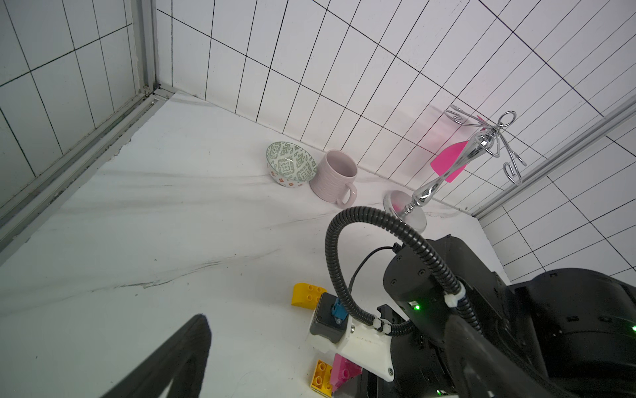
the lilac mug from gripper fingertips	0.422 meters
